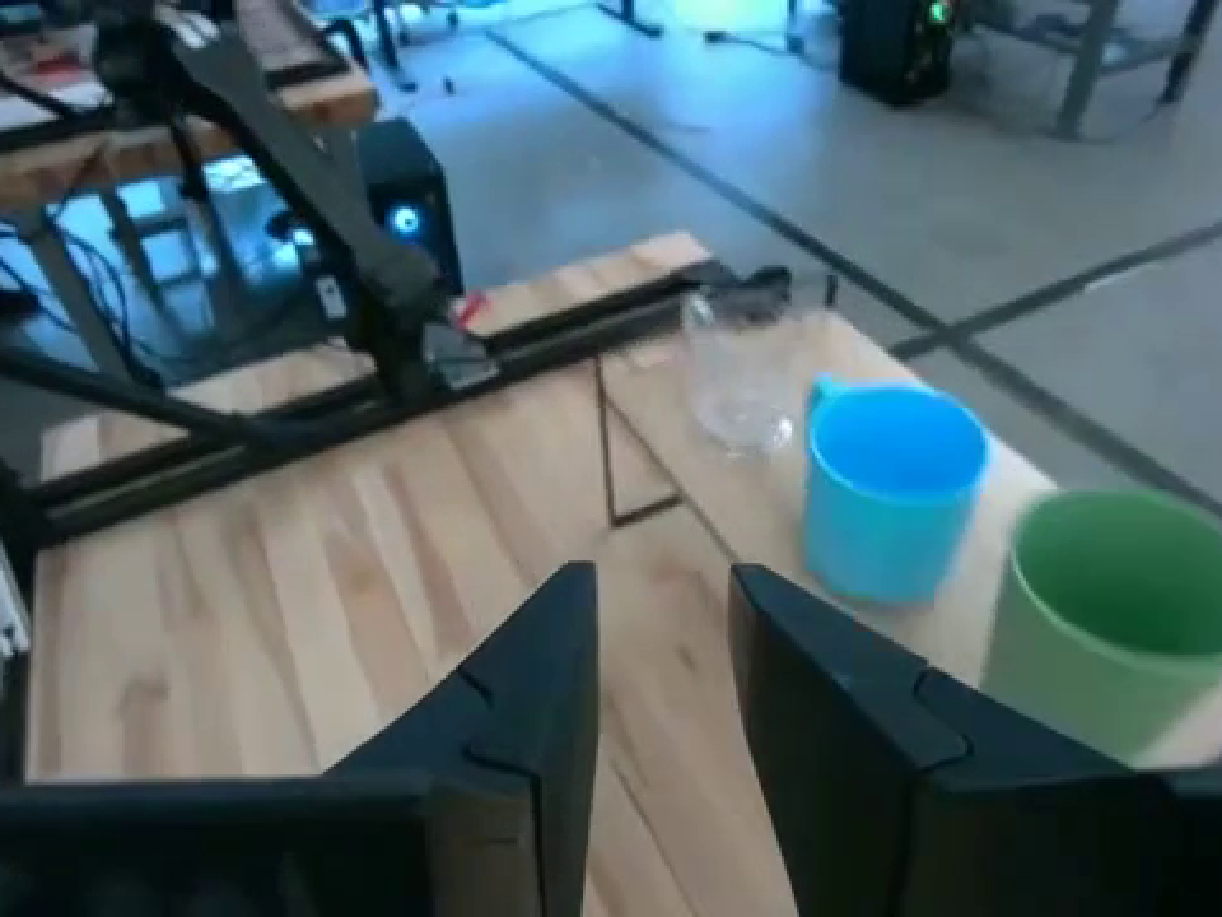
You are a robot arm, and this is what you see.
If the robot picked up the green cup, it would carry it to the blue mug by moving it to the left in the frame.
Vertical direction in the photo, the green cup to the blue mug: up.
